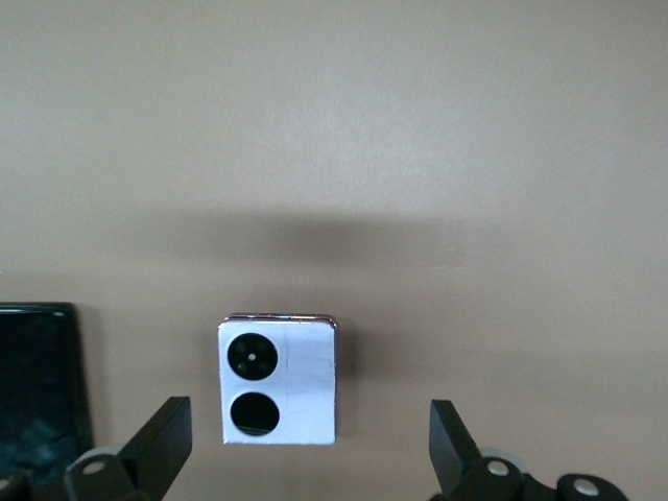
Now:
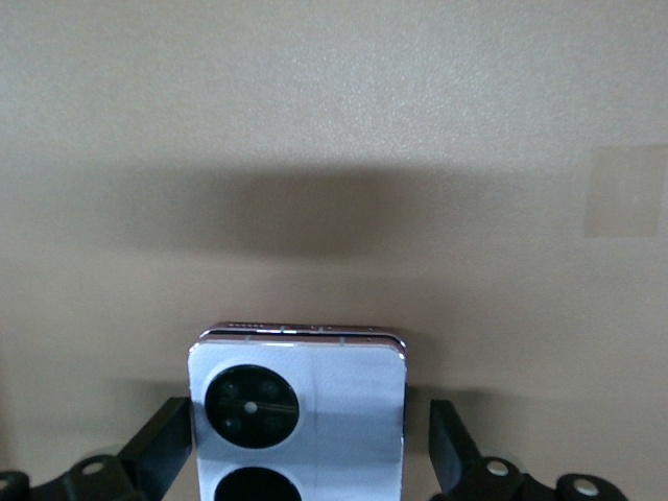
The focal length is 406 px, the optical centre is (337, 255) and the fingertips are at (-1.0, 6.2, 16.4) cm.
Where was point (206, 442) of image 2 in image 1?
[227, 377]
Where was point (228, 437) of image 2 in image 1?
[239, 374]
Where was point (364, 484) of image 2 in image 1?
[314, 401]
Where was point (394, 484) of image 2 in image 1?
[330, 402]
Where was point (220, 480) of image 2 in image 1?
[234, 401]
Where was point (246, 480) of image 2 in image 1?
[248, 400]
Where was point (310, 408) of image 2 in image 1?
[284, 357]
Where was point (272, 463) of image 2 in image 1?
[263, 390]
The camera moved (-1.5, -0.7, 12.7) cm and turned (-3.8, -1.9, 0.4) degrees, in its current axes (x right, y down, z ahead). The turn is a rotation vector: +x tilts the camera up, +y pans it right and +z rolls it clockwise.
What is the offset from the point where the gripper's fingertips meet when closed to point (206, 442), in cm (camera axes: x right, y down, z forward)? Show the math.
Match in image 1: (227, 377)
Lens distortion: small
With the camera's turn undone = (227, 377) rotated by (3.8, 1.9, -0.4) degrees = (244, 348)
Disparity in y = 348 − 442 = -94 px
Pixels from centre = 348 − 255 = 93 px
Depth = (focal length × move down − pixels from centre × move ahead) ÷ disparity = (406 × (-0.7) − 93 × 12.7) ÷ (-94) = (-284.2 − 1181.1) ÷ (-94) = -1465.3 ÷ (-94) = 15.6 cm
Right of the camera = (x − centre x) × depth ÷ focal length = (206 − 337) × 15.6 ÷ 406 = -5.0 cm
Down from the camera = (y − centre y) × depth ÷ focal length = (442 − 255) × 15.6 ÷ 406 = 7.2 cm
From the fingertips = (right, down, depth) − fingertips = (-5.0, 7.2, 15.6) − (-1.0, 6.2, 16.4) = (-4.0, 1.0, -0.8) cm
Between the fingers? maybe
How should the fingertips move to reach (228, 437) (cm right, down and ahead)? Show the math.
Match in image 1: (239, 374)
Lens distortion: small
With the camera's turn undone = (239, 374) rotated by (3.8, 1.9, -0.4) degrees = (255, 345)
Disparity in y = 345 − 437 = -92 px
Pixels from centre = 345 − 255 = 90 px
Depth = (focal length × move down − pixels from centre × move ahead) ÷ disparity = (406 × (-0.7) − 90 × 12.7) ÷ (-92) = (-284.2 − 1143) ÷ (-92) = -1427.2 ÷ (-92) = 15.5 cm
Right of the camera = (x − centre x) × depth ÷ focal length = (228 − 337) × 15.5 ÷ 406 = -4.2 cm
Down from the camera = (y − centre y) × depth ÷ focal length = (437 − 255) × 15.5 ÷ 406 = 6.9 cm
From the fingertips = (right, down, depth) − fingertips = (-4.2, 6.9, 15.5) − (-1.0, 6.2, 16.4) = (-3.2, 0.7, -0.9) cm
Between the fingers? maybe
